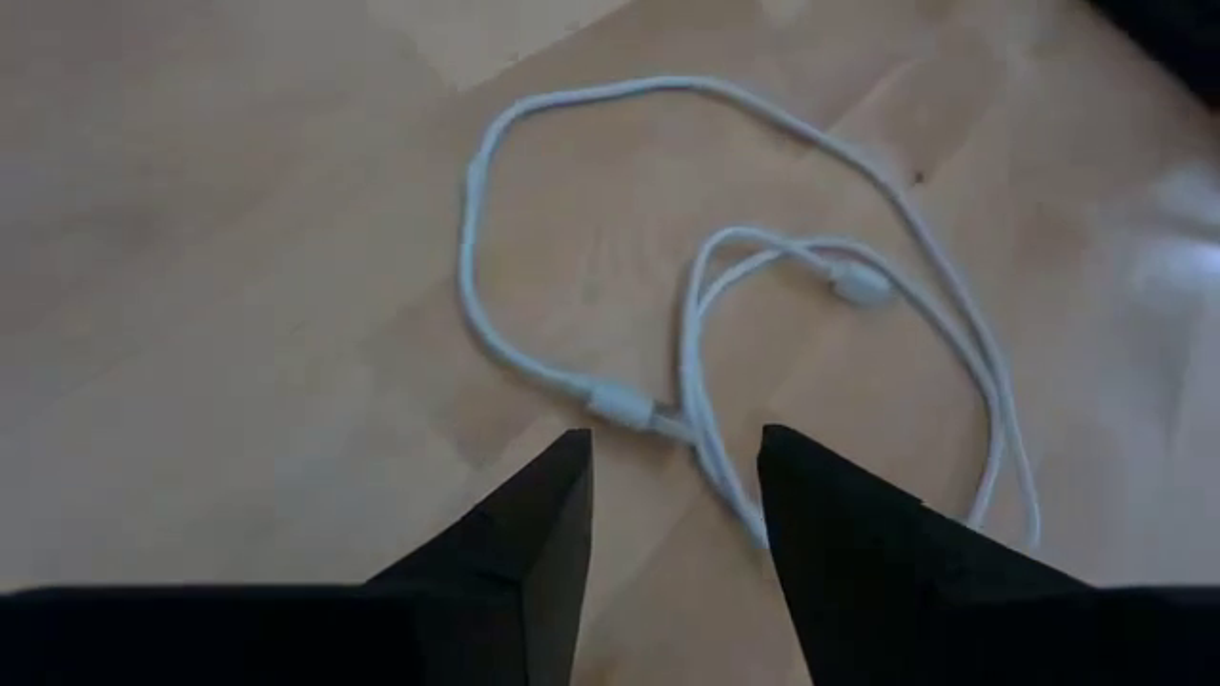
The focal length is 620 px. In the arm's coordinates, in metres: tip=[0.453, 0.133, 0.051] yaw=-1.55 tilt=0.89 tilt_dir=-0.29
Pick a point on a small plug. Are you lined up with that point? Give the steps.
Small plug: pixel (620, 404)
Going straight down, the gripper lands at: (597, 505)
Gap right in the image ~ 0.003 m
Gap up in the image ~ 0.023 m
Image right, in the arm's axes = (cos(yaw), sin(yaw)) = (cos(-1.55), sin(-1.55)) = (0.021, -1.000)
Image up, in the arm's axes = (-sin(yaw), cos(yaw)) = (1.000, 0.021)
Move = gap right * image right + gap up * image up = 0.003 * (0.021, -1.000) + 0.023 * (1.000, 0.021) = (0.023, -0.003) m
Goal = tip + move = (0.453, 0.133) + (0.023, -0.003) = (0.476, 0.130) m
Distance to move = sqrt(0.023**2 + (-0.003)**2) = 0.023 m
Lined up (within 0.02 m)? 0.023 >= 0.02, so no
